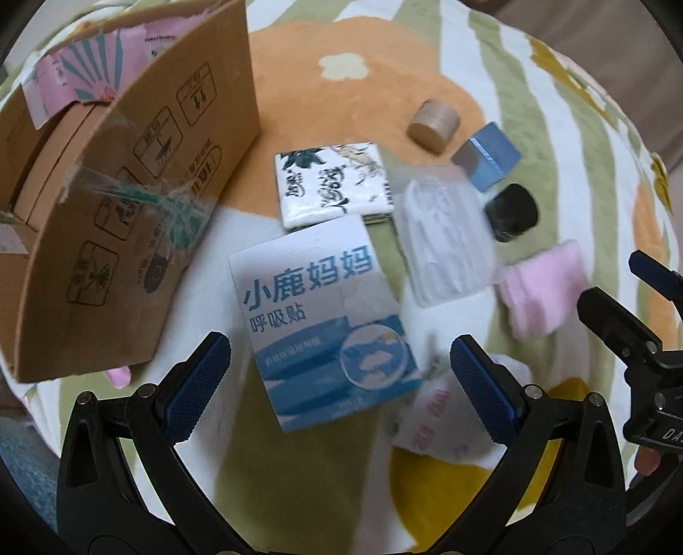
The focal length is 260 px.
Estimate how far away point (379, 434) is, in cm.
11.3
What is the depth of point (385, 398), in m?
0.100
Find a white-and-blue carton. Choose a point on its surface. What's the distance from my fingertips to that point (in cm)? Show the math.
Where the fingertips would meet: pixel (341, 329), depth ≈ 13.1 cm
White-and-blue carton: pixel (325, 329), depth ≈ 10.6 cm
Forward = object depth − fingertip depth = 10.6 − 13.1 = -2.5 cm
Right of the fingertips ≈ -0.7 cm
Down from the fingertips ≈ -0.7 cm
Total distance = √(forward² + right² + down²) = √((-2.5)² + (-0.7)² + (-0.7)²) = 2.7 cm
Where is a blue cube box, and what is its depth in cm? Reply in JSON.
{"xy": [487, 156], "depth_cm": 15.4}
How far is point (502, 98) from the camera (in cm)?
20.3
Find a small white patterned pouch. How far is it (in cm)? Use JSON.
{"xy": [444, 419], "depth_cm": 9.5}
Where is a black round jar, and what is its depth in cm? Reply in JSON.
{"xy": [512, 211], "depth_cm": 14.7}
